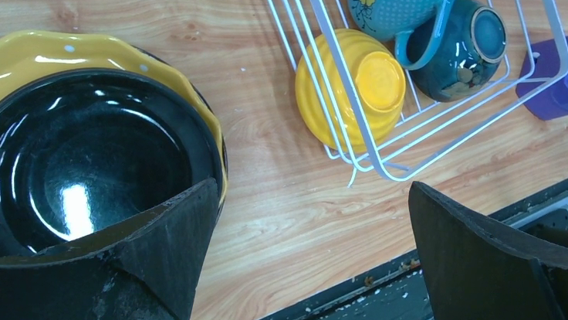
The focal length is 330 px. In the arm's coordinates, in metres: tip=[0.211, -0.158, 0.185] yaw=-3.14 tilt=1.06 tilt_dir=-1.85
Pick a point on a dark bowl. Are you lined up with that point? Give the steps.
Dark bowl: at (99, 146)
Where the gripper would land if lowered straight down: (226, 182)
Offset right in the image ≈ -0.098 m
Offset up in the image ≈ 0.025 m
Image right, in the arm's axes = (cos(yaw), sin(yaw)) = (cos(-3.14), sin(-3.14)) = (-1.000, -0.002)
Image up, in the arm's axes = (-sin(yaw), cos(yaw)) = (0.002, -1.000)
Move = offset right * image right + offset up * image up = -0.098 * (-1.000, -0.002) + 0.025 * (0.002, -1.000) = (0.098, -0.025) m
Target = tip + move = (0.211, -0.158) + (0.098, -0.025) = (0.309, -0.183) m
Length of the move = sqrt(0.098^2 + (-0.025)^2) = 0.101 m
Lined up (within 0.02 m)? 0.101 >= 0.02, so no
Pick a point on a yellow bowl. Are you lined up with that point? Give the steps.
Yellow bowl: at (374, 67)
Where the gripper would land if lowered straight down: (226, 182)
Offset right in the image ≈ 0.110 m
Offset up in the image ≈ 0.104 m
Image right, in the arm's axes = (cos(yaw), sin(yaw)) = (cos(-3.14), sin(-3.14)) = (-1.000, -0.002)
Image up, in the arm's axes = (-sin(yaw), cos(yaw)) = (0.002, -1.000)
Move = offset right * image right + offset up * image up = 0.110 * (-1.000, -0.002) + 0.104 * (0.002, -1.000) = (-0.110, -0.104) m
Target = tip + move = (0.211, -0.158) + (-0.110, -0.104) = (0.101, -0.262) m
Length of the move = sqrt((-0.110)^2 + (-0.104)^2) = 0.151 m
Lined up (within 0.02 m)? 0.151 >= 0.02, so no
